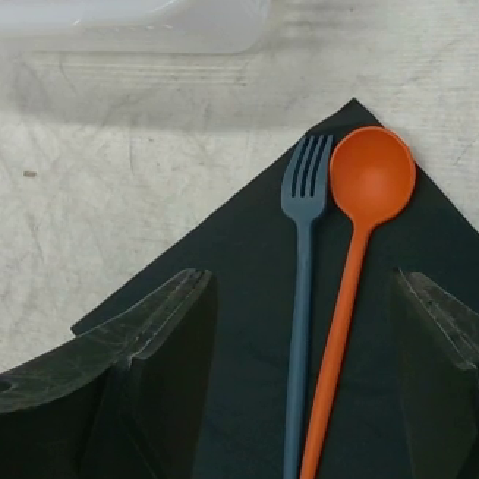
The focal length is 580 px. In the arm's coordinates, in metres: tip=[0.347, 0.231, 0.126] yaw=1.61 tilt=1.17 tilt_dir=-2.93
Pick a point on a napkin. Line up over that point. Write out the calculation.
Napkin: pixel (374, 320)
Going straight down, the gripper lands at: (398, 313)
Offset right in the image ≈ -0.010 m
Offset up in the image ≈ -0.003 m
Image right, in the arm's axes = (cos(yaw), sin(yaw)) = (cos(1.61), sin(1.61)) = (-0.039, 0.999)
Image up, in the arm's axes = (-sin(yaw), cos(yaw)) = (-0.999, -0.039)
Move = offset right × image right + offset up × image up = -0.010 × (-0.039, 0.999) + (-0.003) × (-0.999, -0.039) = (0.003, -0.010) m
Target = tip + move = (0.347, 0.231) + (0.003, -0.010) = (0.350, 0.221) m
Length of the move = √(0.003² + (-0.010)²) = 0.010 m
Lined up before moving (within 0.02 m)? 0.010 < 0.02, so yes
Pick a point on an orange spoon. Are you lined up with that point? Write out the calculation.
Orange spoon: pixel (350, 293)
Going straight down, the gripper lands at: (398, 313)
Offset right in the image ≈ -0.020 m
Offset up in the image ≈ 0.009 m
Image right, in the arm's axes = (cos(yaw), sin(yaw)) = (cos(1.61), sin(1.61)) = (-0.039, 0.999)
Image up, in the arm's axes = (-sin(yaw), cos(yaw)) = (-0.999, -0.039)
Move = offset right × image right + offset up × image up = -0.020 × (-0.039, 0.999) + 0.009 × (-0.999, -0.039) = (-0.008, -0.020) m
Target = tip + move = (0.347, 0.231) + (-0.008, -0.020) = (0.339, 0.211) m
Length of the move = √((-0.008)² + (-0.020)²) = 0.022 m
Lined up (within 0.02 m)? 0.022 ≥ 0.02, so no
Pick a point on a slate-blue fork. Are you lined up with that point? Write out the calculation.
Slate-blue fork: pixel (305, 293)
Going straight down, the gripper lands at: (398, 313)
Offset right in the image ≈ -0.042 m
Offset up in the image ≈ 0.010 m
Image right, in the arm's axes = (cos(yaw), sin(yaw)) = (cos(1.61), sin(1.61)) = (-0.039, 0.999)
Image up, in the arm's axes = (-sin(yaw), cos(yaw)) = (-0.999, -0.039)
Move = offset right × image right + offset up × image up = -0.042 × (-0.039, 0.999) + 0.010 × (-0.999, -0.039) = (-0.008, -0.042) m
Target = tip + move = (0.347, 0.231) + (-0.008, -0.042) = (0.339, 0.189) m
Length of the move = √((-0.008)² + (-0.042)²) = 0.043 m
Lined up (within 0.02 m)? 0.043 ≥ 0.02, so no
